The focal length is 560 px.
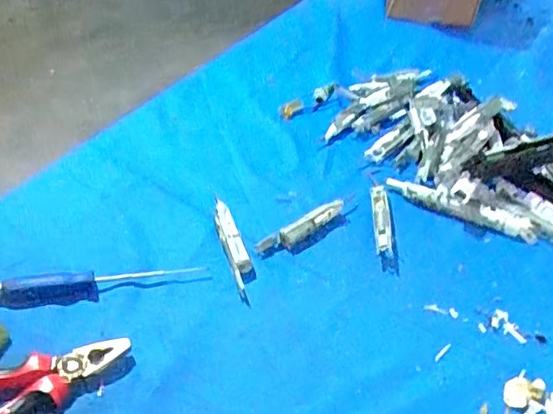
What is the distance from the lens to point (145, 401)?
1.411ft

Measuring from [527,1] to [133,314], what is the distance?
38.26 inches

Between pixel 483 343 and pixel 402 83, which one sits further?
pixel 402 83

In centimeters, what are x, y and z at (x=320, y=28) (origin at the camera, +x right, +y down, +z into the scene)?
(7.1, -29.2, 91.9)

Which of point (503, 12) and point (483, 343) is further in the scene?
point (503, 12)

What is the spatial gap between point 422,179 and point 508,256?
0.131 m

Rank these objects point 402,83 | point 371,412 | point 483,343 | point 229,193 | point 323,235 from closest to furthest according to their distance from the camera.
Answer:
point 371,412, point 483,343, point 323,235, point 229,193, point 402,83

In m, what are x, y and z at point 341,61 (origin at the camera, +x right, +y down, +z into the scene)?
(0.116, -0.259, 1.004)

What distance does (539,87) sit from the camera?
0.905 metres

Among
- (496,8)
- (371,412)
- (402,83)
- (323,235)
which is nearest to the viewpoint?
(371,412)

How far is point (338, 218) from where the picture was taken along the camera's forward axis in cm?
59.4

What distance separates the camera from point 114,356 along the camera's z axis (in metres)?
0.442

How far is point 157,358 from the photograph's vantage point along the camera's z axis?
460 millimetres

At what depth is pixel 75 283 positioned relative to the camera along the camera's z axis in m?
0.499

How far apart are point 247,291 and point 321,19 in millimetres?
572

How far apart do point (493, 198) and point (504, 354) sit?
0.195 meters

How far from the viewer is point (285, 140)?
74.5 centimetres

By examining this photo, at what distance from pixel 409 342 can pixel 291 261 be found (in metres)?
0.133

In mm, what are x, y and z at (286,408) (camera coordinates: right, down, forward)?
(8, 160, 445)

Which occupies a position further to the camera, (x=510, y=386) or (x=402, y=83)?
(x=402, y=83)

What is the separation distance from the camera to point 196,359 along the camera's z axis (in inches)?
18.32

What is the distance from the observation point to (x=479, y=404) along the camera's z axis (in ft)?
1.486

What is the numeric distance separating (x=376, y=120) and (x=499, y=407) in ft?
1.344
